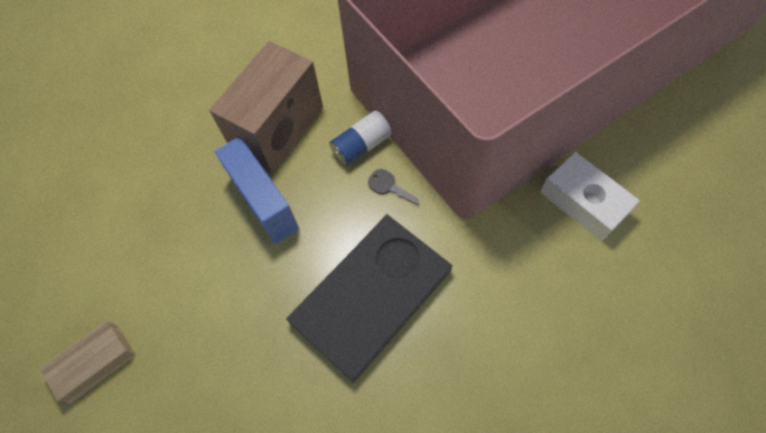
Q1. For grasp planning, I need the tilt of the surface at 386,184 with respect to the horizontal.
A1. about 1°

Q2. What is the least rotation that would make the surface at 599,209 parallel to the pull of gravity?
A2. about 90°

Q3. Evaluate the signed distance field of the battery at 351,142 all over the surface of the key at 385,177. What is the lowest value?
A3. about 1.8 cm

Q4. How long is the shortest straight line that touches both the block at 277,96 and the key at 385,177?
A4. about 7.8 cm

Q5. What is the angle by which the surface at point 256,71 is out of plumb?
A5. about 90°

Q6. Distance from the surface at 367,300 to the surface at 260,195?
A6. about 11.6 cm

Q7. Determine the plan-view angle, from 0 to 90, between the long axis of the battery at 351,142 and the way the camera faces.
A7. about 56°

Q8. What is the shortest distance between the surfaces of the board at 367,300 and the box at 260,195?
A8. about 5.1 cm

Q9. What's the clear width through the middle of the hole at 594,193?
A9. about 1.8 cm

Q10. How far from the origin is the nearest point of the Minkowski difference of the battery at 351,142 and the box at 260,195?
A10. about 6.2 cm

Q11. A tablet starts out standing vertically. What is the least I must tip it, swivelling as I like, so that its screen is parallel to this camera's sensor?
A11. about 65°

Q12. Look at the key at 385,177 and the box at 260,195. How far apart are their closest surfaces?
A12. about 7.0 cm

